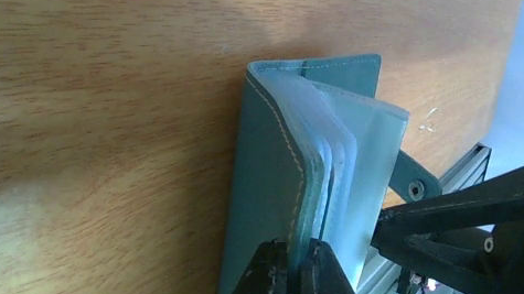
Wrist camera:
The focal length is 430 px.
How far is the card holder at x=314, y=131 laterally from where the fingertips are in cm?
0.5 cm to the right
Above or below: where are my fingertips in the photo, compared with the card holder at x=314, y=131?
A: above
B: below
B
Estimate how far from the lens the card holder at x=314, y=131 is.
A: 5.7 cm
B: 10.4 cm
B
